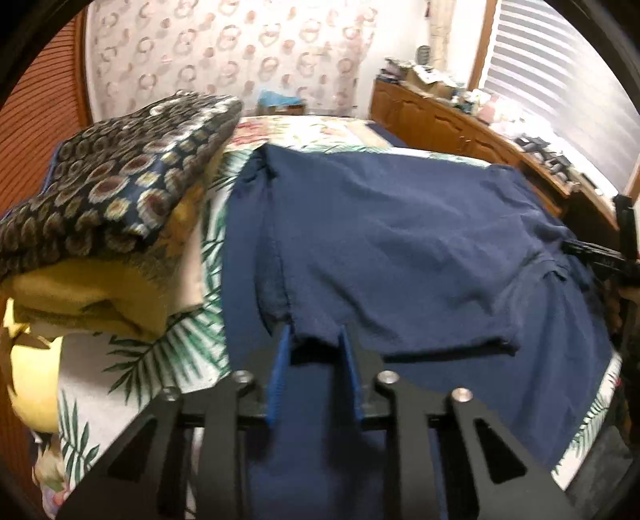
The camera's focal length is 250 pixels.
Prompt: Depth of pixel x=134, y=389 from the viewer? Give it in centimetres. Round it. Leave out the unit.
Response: 10

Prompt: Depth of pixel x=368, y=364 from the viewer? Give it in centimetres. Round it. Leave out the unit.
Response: 8

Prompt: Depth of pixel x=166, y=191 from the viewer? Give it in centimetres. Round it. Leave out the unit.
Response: 9

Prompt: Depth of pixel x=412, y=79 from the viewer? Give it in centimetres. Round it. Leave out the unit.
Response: 134

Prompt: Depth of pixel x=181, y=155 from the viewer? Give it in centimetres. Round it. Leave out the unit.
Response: 11

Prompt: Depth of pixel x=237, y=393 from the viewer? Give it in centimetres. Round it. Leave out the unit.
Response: 7

